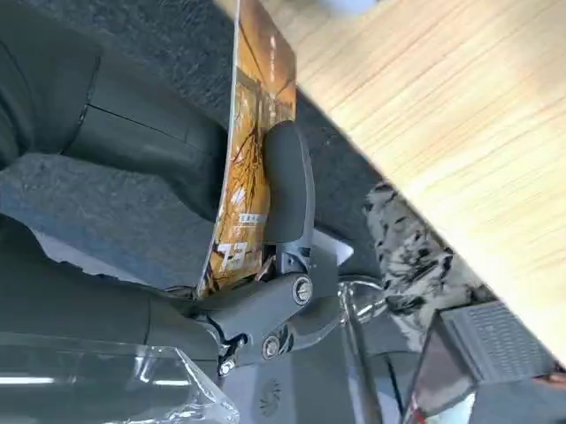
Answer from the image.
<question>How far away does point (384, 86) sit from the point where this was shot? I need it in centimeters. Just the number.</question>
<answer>17.9</answer>
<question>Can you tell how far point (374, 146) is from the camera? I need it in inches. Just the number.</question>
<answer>7.9</answer>
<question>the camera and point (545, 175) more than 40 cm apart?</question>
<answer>no</answer>
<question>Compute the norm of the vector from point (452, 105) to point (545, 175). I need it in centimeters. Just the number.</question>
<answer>8.0</answer>
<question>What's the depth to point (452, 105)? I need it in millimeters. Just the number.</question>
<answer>189</answer>
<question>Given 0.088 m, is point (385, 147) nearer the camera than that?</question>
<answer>no</answer>
